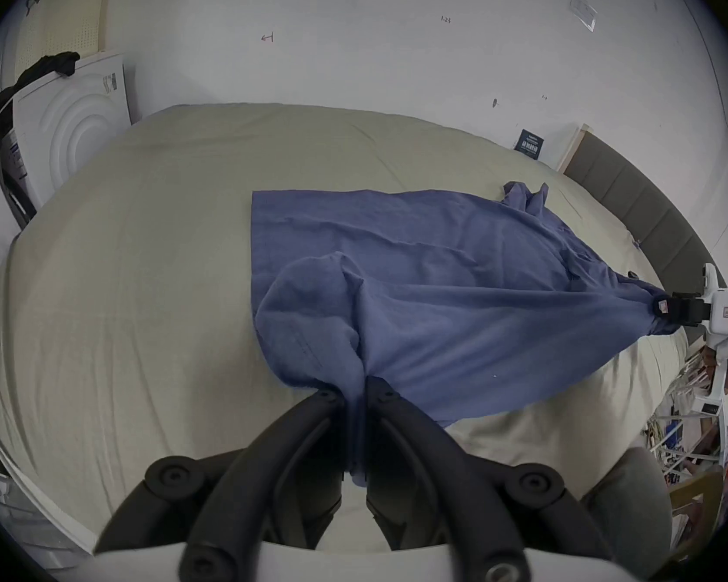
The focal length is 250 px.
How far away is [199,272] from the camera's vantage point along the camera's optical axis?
21.4 cm

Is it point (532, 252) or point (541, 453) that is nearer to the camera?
point (541, 453)

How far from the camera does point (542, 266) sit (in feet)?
0.976

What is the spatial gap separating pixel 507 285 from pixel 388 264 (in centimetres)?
14.6

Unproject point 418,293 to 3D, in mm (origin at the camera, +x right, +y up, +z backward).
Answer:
(48, -3, -213)

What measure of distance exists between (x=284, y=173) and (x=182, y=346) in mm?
292

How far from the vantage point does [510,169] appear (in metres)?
0.639

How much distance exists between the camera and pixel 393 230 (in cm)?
29.1

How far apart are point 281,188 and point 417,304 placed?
0.253 m

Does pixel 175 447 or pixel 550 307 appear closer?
pixel 175 447

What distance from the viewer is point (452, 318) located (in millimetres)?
204

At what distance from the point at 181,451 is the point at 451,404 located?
0.681ft

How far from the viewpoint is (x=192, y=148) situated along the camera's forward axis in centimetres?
36.4

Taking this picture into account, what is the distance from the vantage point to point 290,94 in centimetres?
72.0

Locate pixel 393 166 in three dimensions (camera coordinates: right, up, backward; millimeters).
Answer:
(56, 234, -426)

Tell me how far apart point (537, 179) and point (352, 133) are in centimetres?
65.2

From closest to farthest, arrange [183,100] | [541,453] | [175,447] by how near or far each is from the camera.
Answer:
[175,447] < [541,453] < [183,100]

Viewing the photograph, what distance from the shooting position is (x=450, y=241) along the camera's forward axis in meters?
0.293

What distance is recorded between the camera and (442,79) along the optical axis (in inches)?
28.28

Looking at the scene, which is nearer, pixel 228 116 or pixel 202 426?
pixel 202 426

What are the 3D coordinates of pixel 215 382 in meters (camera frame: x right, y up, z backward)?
(-0.115, -0.073, -0.162)

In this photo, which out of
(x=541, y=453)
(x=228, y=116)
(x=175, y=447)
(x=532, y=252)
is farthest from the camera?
(x=228, y=116)

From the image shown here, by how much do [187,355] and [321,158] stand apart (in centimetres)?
38.0
